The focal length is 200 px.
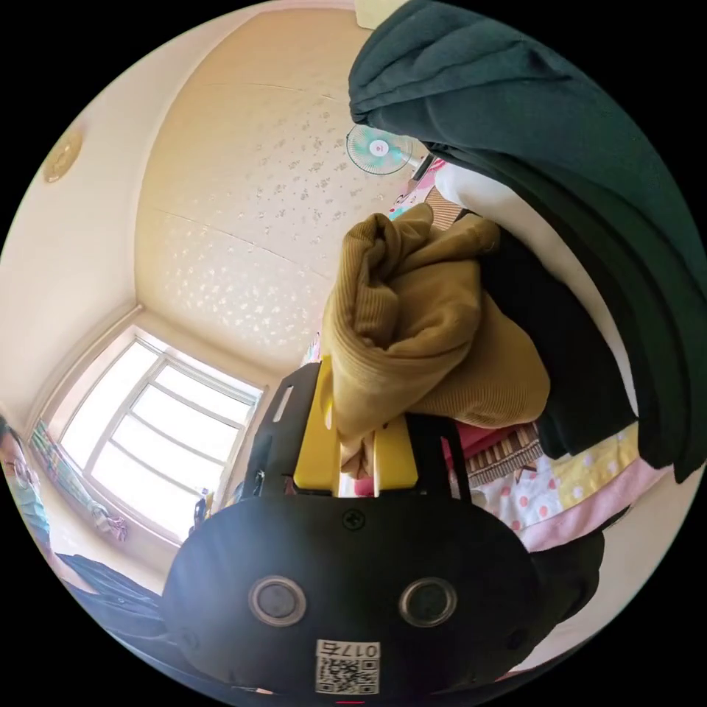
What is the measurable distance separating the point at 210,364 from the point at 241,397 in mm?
575

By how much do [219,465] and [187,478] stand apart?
1.284 feet

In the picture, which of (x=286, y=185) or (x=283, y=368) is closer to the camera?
(x=286, y=185)

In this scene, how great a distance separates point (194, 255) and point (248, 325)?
0.996m

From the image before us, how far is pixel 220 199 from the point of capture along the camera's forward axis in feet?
4.164

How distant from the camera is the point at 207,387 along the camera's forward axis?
2246 millimetres

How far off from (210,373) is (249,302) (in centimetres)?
111.7

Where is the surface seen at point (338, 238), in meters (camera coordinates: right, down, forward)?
(-0.124, -1.009, 1.519)

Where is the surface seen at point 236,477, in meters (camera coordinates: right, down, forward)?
(-1.173, 1.167, 1.656)

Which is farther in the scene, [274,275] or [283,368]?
[283,368]

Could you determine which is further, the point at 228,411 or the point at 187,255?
the point at 228,411

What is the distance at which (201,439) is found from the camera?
1.830 meters

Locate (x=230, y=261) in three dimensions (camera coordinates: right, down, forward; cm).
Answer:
(-121.6, -97.2, 167.5)

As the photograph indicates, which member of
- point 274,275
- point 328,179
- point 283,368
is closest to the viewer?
point 328,179

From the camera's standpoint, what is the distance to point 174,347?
201.3 centimetres

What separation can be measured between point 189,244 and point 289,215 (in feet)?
3.711

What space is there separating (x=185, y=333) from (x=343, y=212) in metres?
2.439

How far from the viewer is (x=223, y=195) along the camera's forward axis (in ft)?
4.111

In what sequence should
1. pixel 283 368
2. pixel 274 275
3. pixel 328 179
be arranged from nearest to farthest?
pixel 328 179 < pixel 274 275 < pixel 283 368

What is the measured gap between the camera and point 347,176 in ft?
4.067

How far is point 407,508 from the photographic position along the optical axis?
4.6 cm

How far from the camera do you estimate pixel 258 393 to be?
2418mm

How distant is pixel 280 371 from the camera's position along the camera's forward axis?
2595 millimetres
